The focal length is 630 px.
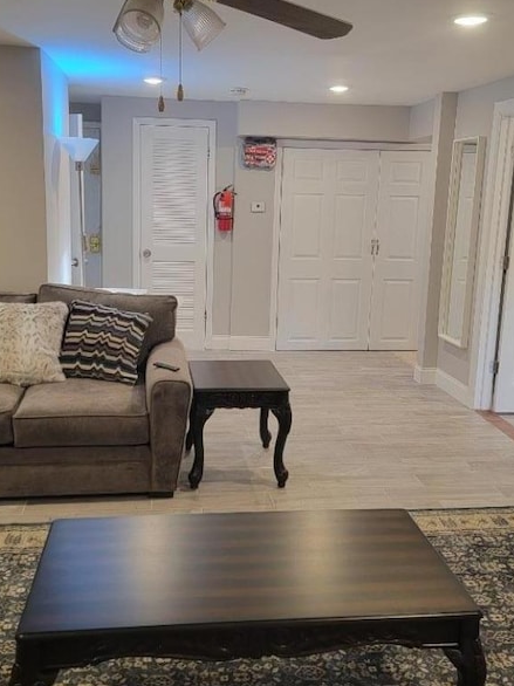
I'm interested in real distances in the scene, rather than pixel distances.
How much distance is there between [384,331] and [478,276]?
1983 millimetres

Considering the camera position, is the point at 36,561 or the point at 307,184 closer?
the point at 36,561

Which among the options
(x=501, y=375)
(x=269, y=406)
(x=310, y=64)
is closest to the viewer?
(x=269, y=406)

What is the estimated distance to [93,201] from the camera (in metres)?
6.15

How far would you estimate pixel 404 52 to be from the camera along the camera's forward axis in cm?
353

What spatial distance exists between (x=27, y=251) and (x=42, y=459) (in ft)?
4.94

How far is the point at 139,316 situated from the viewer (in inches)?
143

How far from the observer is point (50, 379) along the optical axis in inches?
134

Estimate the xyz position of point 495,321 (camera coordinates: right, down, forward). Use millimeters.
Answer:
(1742, -165, 4682)

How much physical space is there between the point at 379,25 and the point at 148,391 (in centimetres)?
210

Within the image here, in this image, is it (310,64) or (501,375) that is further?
(501,375)

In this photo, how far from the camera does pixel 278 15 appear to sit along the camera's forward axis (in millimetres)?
1802

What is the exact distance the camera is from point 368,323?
6.60m

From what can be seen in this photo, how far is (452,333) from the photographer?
5.14 metres

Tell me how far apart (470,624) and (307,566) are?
46 centimetres

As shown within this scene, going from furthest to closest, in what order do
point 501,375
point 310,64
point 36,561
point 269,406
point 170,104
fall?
1. point 170,104
2. point 501,375
3. point 310,64
4. point 269,406
5. point 36,561

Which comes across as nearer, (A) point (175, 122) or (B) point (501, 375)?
(B) point (501, 375)

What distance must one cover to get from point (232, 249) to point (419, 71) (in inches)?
102

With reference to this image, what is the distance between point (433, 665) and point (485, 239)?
3.22 meters

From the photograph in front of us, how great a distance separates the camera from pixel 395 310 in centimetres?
661

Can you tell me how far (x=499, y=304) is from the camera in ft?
15.3

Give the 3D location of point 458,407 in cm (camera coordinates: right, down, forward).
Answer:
(151, 48, 487)

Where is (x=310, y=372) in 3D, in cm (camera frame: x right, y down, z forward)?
(48, 26, 573)
